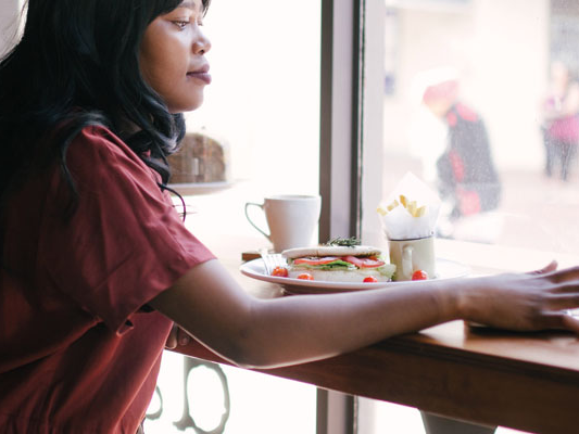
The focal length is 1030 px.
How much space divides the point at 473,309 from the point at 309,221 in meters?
0.54

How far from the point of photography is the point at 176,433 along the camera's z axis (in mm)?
2266

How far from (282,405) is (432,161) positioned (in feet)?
1.98

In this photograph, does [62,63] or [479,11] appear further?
[479,11]

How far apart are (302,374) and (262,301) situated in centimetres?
19

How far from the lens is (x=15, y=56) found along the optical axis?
1.19m

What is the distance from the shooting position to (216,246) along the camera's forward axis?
5.84 feet

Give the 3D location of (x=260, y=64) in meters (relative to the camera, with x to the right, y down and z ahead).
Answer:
(-0.06, -0.30, 2.02)

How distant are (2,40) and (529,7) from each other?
4.30 feet

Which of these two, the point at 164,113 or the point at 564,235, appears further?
the point at 564,235

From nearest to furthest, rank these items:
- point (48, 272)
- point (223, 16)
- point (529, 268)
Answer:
point (48, 272) < point (529, 268) < point (223, 16)

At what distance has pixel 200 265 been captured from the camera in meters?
0.99

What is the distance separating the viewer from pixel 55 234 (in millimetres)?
993

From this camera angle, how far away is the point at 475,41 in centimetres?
171

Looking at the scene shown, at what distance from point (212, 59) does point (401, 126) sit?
50cm

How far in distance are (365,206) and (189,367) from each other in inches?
23.5

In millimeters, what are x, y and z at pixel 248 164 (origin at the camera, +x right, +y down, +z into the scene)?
(-82, -103, 2031)

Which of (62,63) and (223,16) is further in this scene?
(223,16)

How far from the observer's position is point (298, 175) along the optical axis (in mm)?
1953

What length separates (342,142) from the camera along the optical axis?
183cm

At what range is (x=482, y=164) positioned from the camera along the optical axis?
1.72 m

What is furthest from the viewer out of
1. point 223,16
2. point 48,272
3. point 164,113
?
point 223,16

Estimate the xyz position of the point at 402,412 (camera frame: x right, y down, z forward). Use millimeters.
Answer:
(198, 346, 1854)
